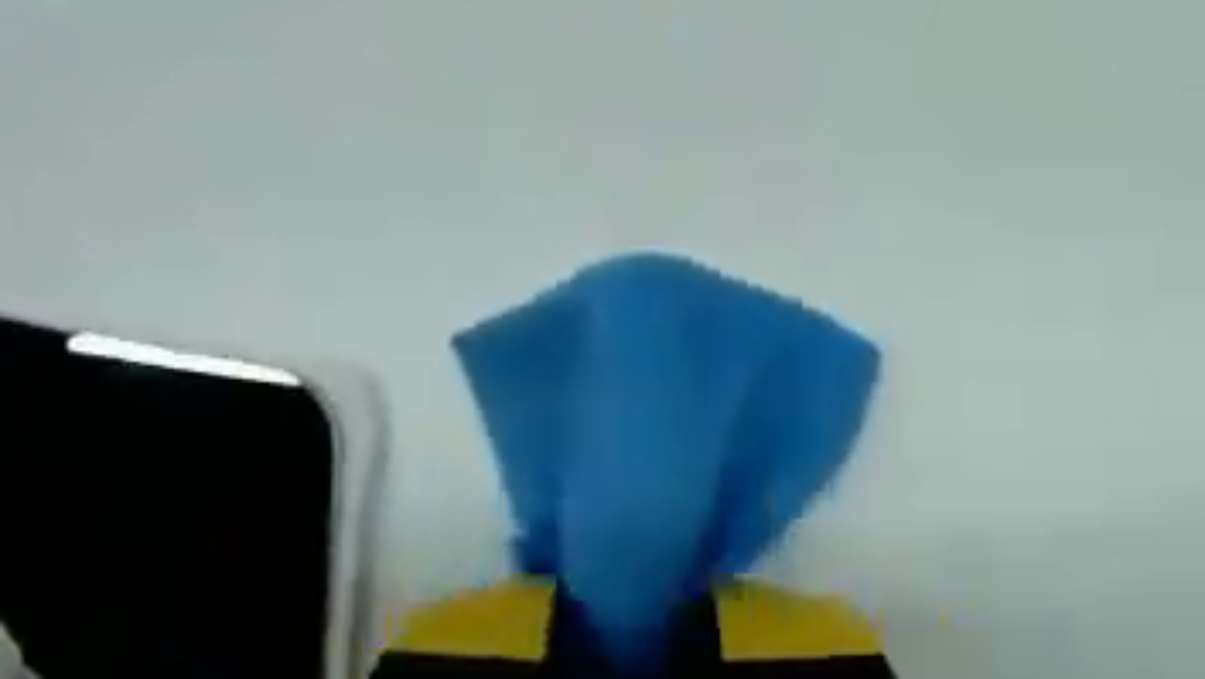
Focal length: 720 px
the soft blue cleaning cloth range from camera ... 10.1 cm
the soft blue cleaning cloth width (real) ... 5.6 cm
